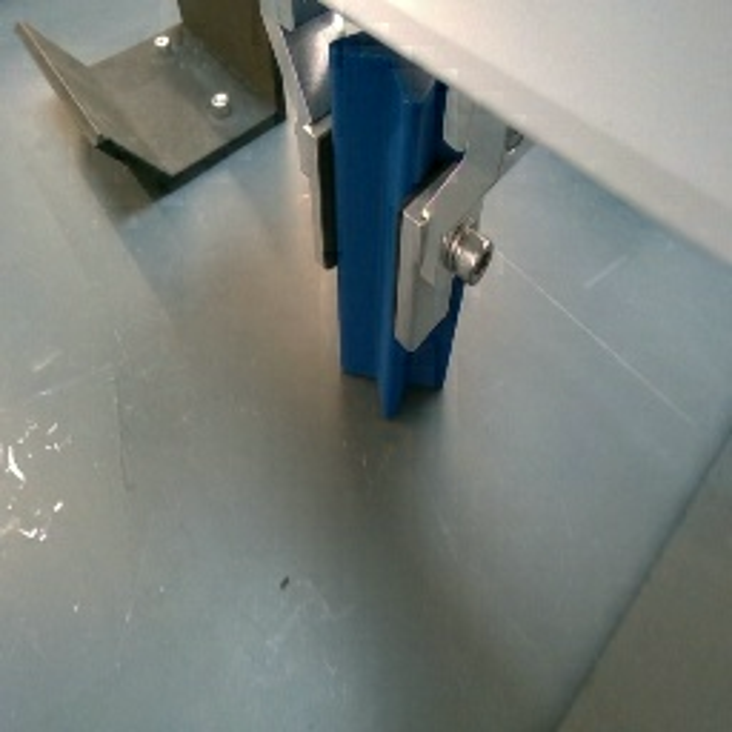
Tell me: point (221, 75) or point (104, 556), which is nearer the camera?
point (104, 556)
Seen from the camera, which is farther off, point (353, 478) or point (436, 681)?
point (353, 478)
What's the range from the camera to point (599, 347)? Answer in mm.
191
